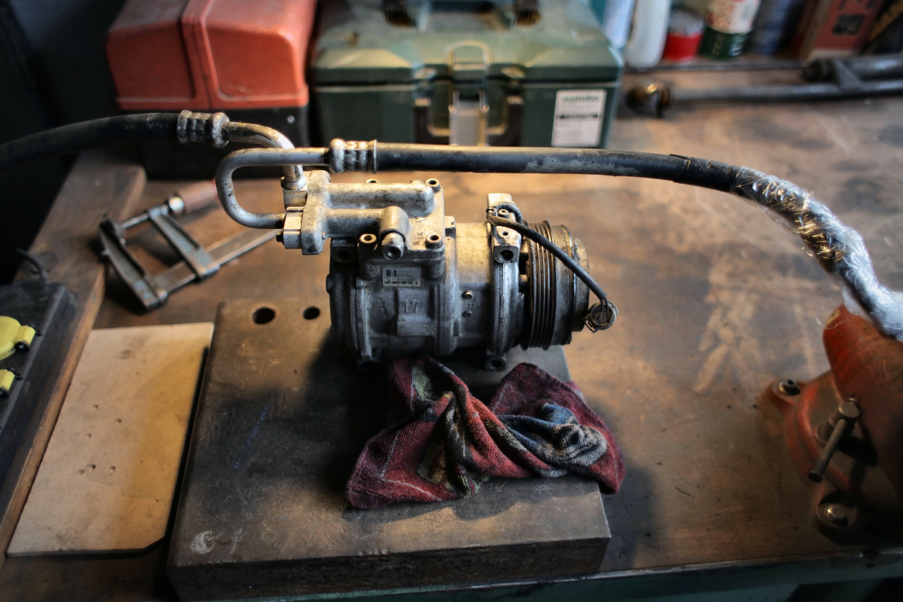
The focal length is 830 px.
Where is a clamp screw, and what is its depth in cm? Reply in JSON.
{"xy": [835, 438], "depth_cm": 72.1}
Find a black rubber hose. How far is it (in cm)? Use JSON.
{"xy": [556, 162], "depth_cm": 68.0}
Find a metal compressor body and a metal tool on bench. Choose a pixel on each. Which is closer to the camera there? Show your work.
Metal compressor body: pixel (434, 272), depth ≈ 68.7 cm
Metal tool on bench: pixel (177, 240), depth ≈ 101.5 cm
Compare the depths: 68.7 < 101.5
Answer: metal compressor body
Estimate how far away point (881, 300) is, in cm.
68.9
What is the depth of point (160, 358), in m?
0.85
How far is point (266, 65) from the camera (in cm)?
104.5
